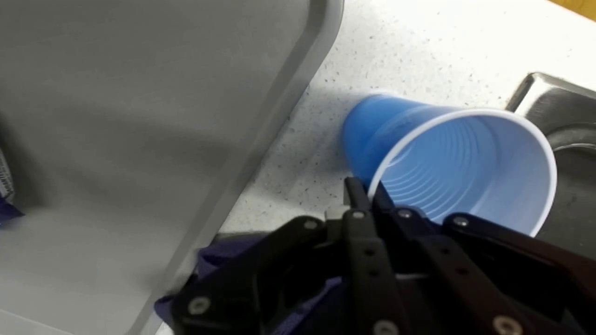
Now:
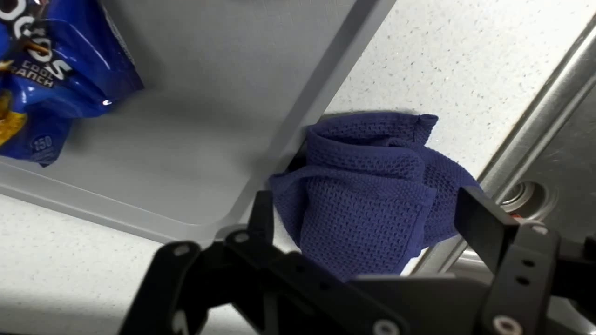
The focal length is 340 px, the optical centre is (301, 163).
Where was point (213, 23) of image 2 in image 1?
[105, 152]
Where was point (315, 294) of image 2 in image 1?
on the gripper
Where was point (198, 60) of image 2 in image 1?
[92, 183]
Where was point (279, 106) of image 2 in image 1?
[175, 226]
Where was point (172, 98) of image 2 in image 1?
[67, 217]
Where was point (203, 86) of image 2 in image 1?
[98, 206]
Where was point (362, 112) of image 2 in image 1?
[262, 232]
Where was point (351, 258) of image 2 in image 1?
out of view
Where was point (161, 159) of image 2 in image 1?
[58, 273]
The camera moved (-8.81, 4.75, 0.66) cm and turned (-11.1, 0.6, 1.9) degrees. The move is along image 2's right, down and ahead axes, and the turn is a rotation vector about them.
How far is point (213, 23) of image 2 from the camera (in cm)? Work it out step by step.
Match in image 1: (105, 152)
Lens distortion: small
Corrected for the turn = (105, 152) rotated by (11.1, -0.6, -1.9) degrees = (94, 91)
Shift in x = 94 - 213 = -119 px
Pixels from centre = 94 - 301 = -207 px
Depth = (focal length · move right - pixels from centre · move ahead) / shift = (340 · (-8.81) - (-207) · 0.66) / (-119) = (-2995.4 - (-136.62)) / (-119) = -2858.78 / (-119) = 24.0 cm
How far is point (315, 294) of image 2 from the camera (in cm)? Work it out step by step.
Match in image 1: it moves with the camera, so can't triangulate
Estimated depth ≈ 8.0 cm
